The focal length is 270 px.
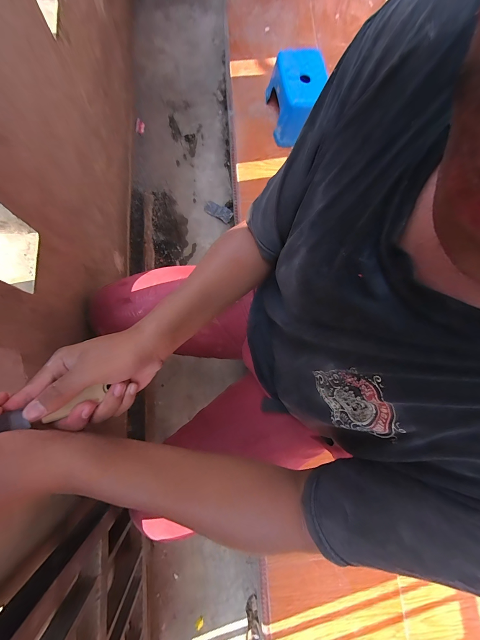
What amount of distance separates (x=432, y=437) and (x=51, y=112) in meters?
0.689

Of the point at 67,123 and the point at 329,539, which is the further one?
the point at 67,123

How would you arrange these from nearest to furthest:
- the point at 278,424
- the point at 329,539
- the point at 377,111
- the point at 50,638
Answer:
the point at 377,111 < the point at 329,539 < the point at 50,638 < the point at 278,424

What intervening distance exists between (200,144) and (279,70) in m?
0.379

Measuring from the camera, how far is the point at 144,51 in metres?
1.074

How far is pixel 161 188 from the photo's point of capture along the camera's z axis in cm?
104.4

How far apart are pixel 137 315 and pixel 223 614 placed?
3.087ft

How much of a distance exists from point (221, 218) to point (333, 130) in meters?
0.860

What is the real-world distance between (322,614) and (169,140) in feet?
5.541

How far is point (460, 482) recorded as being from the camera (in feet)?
0.574

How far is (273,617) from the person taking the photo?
786 millimetres

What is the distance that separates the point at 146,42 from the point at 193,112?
0.980ft

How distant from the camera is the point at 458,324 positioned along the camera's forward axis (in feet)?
0.550

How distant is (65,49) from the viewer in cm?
54.7

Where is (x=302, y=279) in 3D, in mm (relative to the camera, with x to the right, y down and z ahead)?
(67, -44, 291)

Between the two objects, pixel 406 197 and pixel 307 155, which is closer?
pixel 406 197

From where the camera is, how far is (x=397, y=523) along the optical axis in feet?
0.691

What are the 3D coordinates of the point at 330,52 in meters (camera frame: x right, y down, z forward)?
(0.391, -1.153, 1.172)

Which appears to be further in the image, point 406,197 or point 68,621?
point 68,621

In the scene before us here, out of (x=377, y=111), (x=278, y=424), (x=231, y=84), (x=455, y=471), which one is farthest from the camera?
(x=231, y=84)

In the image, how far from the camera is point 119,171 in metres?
0.855

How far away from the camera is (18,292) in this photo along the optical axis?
0.383 metres

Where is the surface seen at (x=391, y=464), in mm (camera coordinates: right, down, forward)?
(123, 117, 220)
